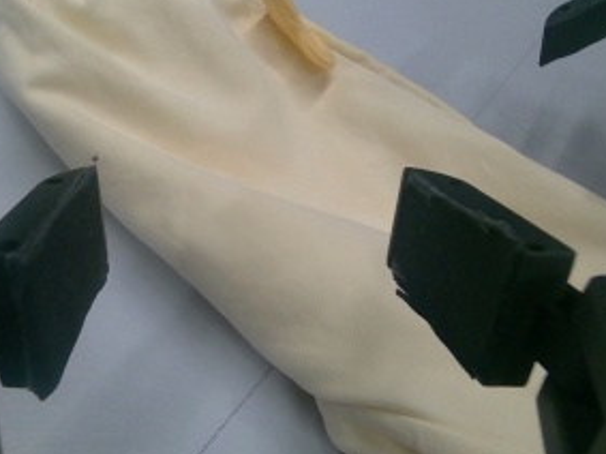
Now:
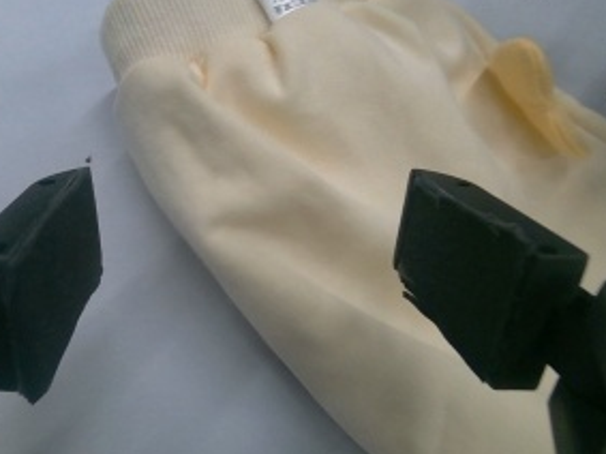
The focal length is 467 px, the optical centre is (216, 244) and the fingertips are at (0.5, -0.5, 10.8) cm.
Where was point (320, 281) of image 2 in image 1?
[132, 136]
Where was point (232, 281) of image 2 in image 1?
[57, 139]
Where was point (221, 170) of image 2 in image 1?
[37, 50]
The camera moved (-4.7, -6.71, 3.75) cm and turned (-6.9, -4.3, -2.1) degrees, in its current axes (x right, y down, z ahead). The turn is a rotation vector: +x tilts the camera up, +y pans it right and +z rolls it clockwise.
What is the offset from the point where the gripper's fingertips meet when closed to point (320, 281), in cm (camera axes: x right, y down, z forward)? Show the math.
In image 1: (132, 136)
Lens distortion: small
Corrected for the turn = (132, 136) rotated by (6.9, 4.3, 2.1) degrees = (171, 74)
Shift in y = 74 − 281 = -207 px
Pixels from centre = 74 − 244 = -170 px
Depth = (focal length × move down − pixels from centre × move ahead) ÷ shift = (467 × (-6.71) − (-170) × 3.75) ÷ (-207) = (-3133.57 − (-637.5)) ÷ (-207) = -2496.07 ÷ (-207) = 12.1 cm
Right of the camera = (x − centre x) × depth ÷ focal length = (320 − 216) × 12.1 ÷ 467 = 2.7 cm
Down from the camera = (y − centre y) × depth ÷ focal length = (281 − 244) × 12.1 ÷ 467 = 1.0 cm
Offset = (right, down, depth) − fingertips = (2.7, 1.0, 12.1) − (0.5, -0.5, 10.8) = (2.2, 1.5, 1.3) cm
Would the fingertips close on that exact spot? maybe
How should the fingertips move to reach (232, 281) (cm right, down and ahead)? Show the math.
In image 1: (57, 139)
Lens distortion: small
Corrected for the turn = (57, 139) rotated by (6.9, 4.3, 2.1) degrees = (95, 76)
Shift in y = 76 − 281 = -205 px
Pixels from centre = 76 − 244 = -168 px
Depth = (focal length × move down − pixels from centre × move ahead) ÷ shift = (467 × (-6.71) − (-168) × 3.75) ÷ (-205) = (-3133.57 − (-630)) ÷ (-205) = -2503.57 ÷ (-205) = 12.2 cm
Right of the camera = (x − centre x) × depth ÷ focal length = (232 − 216) × 12.2 ÷ 467 = 0.4 cm
Down from the camera = (y − centre y) × depth ÷ focal length = (281 − 244) × 12.2 ÷ 467 = 1.0 cm
Offset = (right, down, depth) − fingertips = (0.4, 1.0, 12.2) − (0.5, -0.5, 10.8) = (-0.1, 1.5, 1.4) cm
Would the fingertips close on that exact spot? maybe
